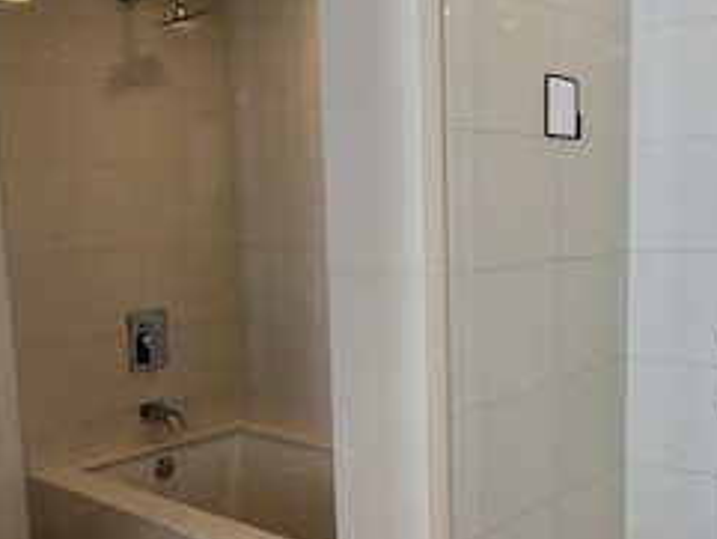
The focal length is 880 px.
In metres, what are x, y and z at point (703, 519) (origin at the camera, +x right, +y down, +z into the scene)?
(0.98, 0.71, 2.41)

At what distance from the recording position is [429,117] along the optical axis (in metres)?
1.86

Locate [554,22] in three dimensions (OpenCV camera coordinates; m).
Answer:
(0.49, -0.60, 2.20)

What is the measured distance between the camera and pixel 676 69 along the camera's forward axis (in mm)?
2379

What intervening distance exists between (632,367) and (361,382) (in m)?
0.95

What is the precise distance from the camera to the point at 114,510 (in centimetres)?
267

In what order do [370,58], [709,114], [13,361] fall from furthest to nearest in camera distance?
[13,361] > [709,114] > [370,58]

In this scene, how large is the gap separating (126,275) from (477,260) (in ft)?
5.36

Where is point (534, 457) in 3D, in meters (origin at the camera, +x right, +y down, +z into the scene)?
(0.45, 0.48, 2.21)

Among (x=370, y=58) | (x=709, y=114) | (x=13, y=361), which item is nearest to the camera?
(x=370, y=58)

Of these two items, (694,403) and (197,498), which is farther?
(197,498)

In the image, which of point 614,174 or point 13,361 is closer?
point 614,174

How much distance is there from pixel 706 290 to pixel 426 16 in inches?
43.9

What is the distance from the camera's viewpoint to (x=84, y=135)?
10.2 feet

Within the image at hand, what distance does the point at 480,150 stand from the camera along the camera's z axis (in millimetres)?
1998

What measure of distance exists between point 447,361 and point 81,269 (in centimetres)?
166

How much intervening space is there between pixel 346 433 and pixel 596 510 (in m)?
0.87

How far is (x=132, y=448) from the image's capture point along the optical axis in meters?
3.20

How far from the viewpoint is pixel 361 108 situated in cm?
193

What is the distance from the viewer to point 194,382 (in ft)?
11.2

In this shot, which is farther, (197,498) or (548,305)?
(197,498)

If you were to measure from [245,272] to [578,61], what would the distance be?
66.0 inches

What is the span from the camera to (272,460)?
3237mm
